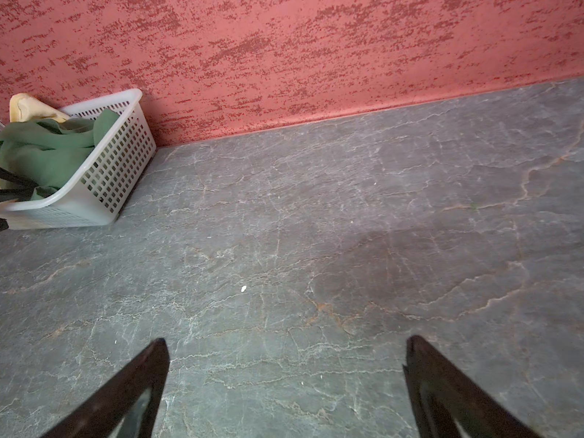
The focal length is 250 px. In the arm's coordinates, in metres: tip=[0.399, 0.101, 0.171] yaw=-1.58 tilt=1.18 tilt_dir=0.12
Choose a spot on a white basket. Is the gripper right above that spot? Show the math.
White basket: at (87, 203)
Going straight down, the gripper lands at: (339, 398)
Error right in the image ≈ -0.326 m
Error up in the image ≈ 0.218 m
Image right, in the arm's axes = (cos(yaw), sin(yaw)) = (cos(-1.58), sin(-1.58)) = (-0.009, -1.000)
Image up, in the arm's axes = (-sin(yaw), cos(yaw)) = (1.000, -0.009)
Move = error right × image right + error up × image up = -0.326 × (-0.009, -1.000) + 0.218 × (1.000, -0.009) = (0.221, 0.324) m
New position = tip + move = (0.399, 0.101) + (0.221, 0.324) = (0.620, 0.425) m
Length of the move = √(0.221² + 0.324²) = 0.392 m
Lined up (within 0.02 m)? 0.392 ≥ 0.02, so no
